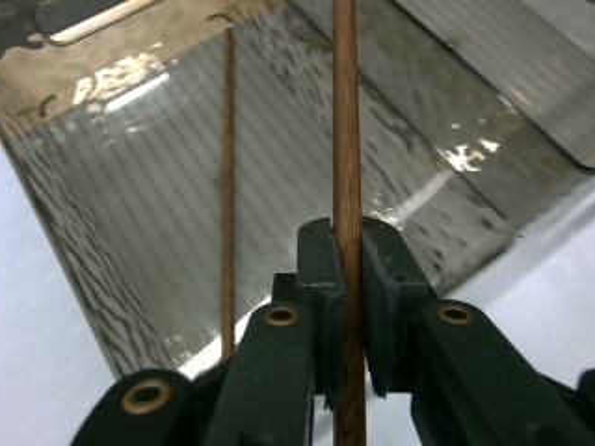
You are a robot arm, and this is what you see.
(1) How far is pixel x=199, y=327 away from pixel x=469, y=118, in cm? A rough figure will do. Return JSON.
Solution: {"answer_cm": 18}
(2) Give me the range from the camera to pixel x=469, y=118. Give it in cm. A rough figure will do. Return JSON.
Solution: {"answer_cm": 20}
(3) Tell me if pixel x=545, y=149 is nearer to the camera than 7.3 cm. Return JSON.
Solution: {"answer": false}
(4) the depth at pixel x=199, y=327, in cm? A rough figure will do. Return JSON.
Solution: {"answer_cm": 22}
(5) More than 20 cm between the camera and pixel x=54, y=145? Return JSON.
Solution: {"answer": true}
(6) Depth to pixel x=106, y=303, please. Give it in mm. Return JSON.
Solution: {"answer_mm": 171}
